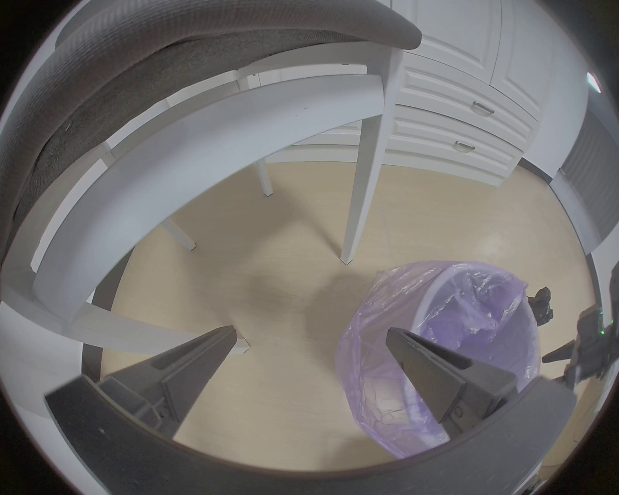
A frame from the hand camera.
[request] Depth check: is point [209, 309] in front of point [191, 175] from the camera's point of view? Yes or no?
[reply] no
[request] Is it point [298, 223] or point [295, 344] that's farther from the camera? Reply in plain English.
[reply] Measured from the camera, the farther of point [298, 223] and point [295, 344] is point [298, 223].
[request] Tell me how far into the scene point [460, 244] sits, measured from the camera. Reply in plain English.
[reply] Looking through the camera, point [460, 244] is about 0.429 m away.
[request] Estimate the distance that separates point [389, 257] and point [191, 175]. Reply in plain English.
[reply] In the real scene, point [389, 257] and point [191, 175] are separated by 0.460 m, point to point.
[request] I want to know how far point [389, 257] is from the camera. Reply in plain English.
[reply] The camera sees point [389, 257] at a depth of 0.430 m.
